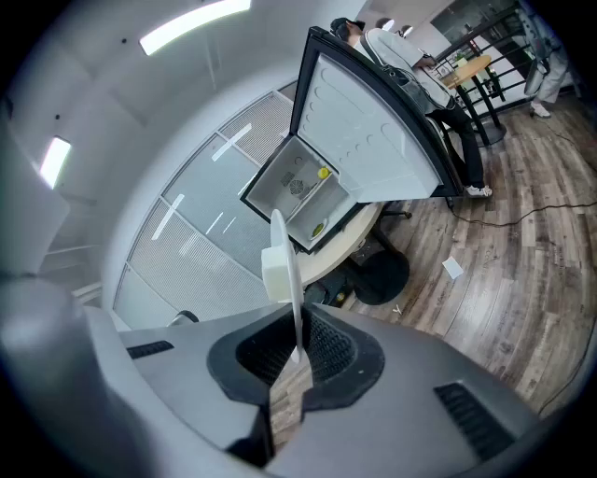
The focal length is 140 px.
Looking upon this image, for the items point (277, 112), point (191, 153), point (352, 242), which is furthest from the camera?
point (277, 112)

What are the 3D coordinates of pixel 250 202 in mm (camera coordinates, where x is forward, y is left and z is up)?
(654, 240, 160)

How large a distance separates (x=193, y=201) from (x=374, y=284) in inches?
84.45

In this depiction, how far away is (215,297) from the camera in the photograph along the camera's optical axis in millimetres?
1605

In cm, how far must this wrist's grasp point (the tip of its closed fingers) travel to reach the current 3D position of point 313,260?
62.3

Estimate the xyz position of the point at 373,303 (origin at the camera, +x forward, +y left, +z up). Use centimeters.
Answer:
(99.3, -59.2, -55.4)

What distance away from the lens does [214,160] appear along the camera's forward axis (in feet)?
5.039

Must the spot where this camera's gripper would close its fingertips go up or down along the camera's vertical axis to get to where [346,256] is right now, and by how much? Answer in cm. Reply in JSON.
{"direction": "down", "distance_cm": 3.1}

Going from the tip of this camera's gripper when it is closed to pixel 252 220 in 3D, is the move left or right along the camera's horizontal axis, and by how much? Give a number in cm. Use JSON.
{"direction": "left", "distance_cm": 56.4}

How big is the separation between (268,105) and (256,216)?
1682 millimetres

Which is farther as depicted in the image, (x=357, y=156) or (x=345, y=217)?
(x=345, y=217)

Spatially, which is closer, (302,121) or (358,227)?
(302,121)

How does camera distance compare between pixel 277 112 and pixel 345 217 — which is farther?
pixel 277 112

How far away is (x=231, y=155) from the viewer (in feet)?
5.180

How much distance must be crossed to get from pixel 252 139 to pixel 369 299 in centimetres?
227.1

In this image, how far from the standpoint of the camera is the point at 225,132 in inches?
60.73

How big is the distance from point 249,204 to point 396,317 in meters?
1.170

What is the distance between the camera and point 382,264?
44.01 inches

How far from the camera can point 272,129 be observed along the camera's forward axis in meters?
1.677

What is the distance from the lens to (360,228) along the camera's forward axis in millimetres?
554

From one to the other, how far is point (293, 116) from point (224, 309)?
6.944ft

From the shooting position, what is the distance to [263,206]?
720 millimetres

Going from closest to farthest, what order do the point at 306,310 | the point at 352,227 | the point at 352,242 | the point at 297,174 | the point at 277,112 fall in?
the point at 306,310, the point at 352,242, the point at 352,227, the point at 297,174, the point at 277,112

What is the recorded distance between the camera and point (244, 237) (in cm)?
162.4

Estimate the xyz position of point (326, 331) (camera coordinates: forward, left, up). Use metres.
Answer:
(0.074, -0.016, -0.058)

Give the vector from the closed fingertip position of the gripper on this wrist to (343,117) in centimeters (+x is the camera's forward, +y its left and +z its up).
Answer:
(18.3, -11.9, 35.4)

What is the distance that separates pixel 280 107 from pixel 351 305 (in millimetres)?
2698
